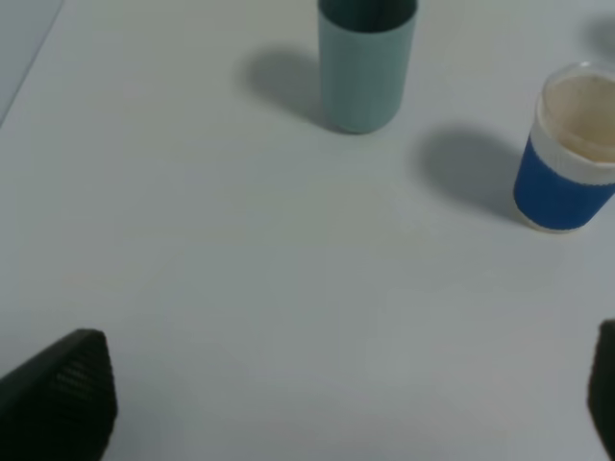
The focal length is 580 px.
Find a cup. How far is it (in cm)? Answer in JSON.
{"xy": [361, 95], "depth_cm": 40.6}
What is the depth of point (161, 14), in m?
0.52
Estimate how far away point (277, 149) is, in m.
0.44
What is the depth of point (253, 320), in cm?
36.3
